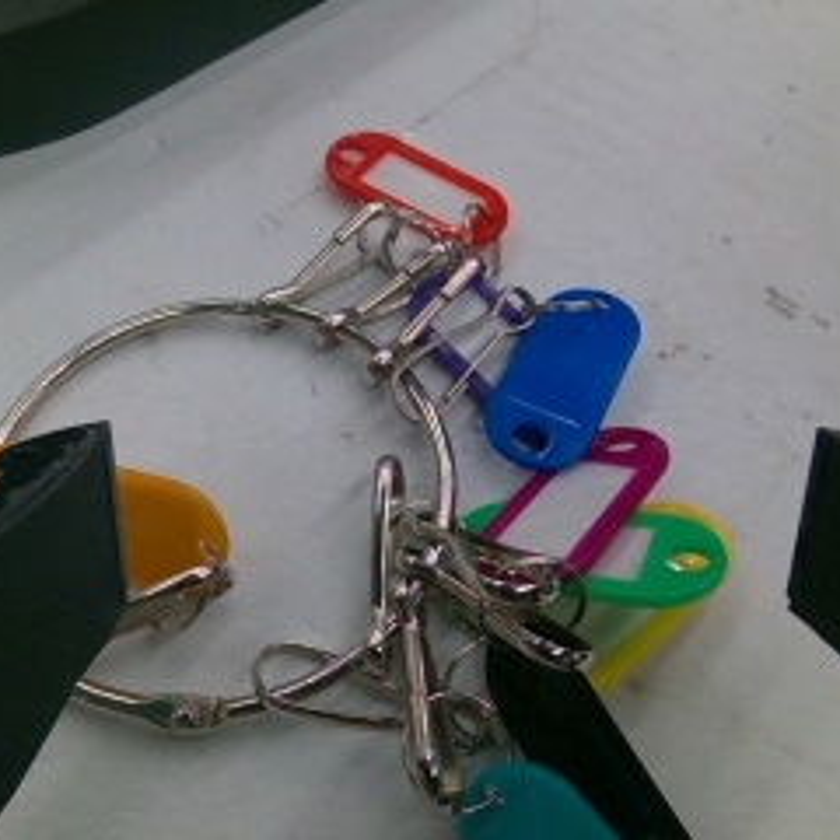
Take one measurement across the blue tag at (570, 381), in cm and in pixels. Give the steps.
Physical size: about 2.2 cm
Endpoints: (513, 353), (610, 402)
Apparent size = sqrt((610 - 513)^2 + (402 - 353)^2) = 109 px
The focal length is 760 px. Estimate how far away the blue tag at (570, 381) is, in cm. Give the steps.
Depth = focal length * physical size / apparent size = 760 * 2.2 / 109 = 15.3 cm
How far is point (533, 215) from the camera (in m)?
0.187
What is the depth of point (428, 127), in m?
0.201
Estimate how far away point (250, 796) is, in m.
0.121
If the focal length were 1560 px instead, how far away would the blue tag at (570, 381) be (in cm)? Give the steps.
Depth = focal length * physical size / apparent size = 1560 * 2.2 / 109 = 31.5 cm
